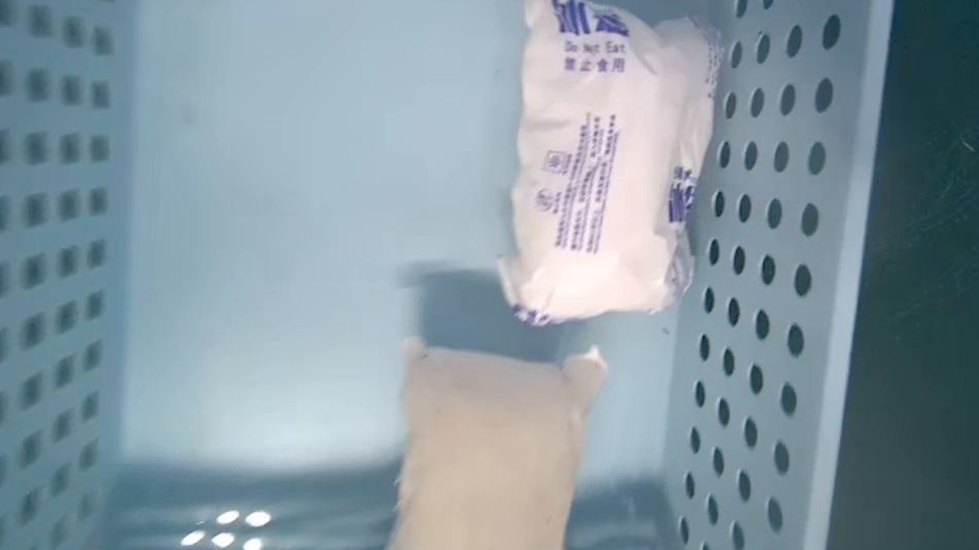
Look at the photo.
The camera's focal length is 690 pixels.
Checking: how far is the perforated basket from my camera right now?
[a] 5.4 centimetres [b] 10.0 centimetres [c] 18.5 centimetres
c
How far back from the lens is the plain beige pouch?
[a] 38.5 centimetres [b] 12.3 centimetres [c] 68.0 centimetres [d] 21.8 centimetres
d
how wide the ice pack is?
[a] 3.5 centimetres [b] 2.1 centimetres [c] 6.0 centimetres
c
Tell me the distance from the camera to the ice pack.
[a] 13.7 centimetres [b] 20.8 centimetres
b
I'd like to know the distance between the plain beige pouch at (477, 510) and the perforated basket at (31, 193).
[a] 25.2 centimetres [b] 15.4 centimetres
b
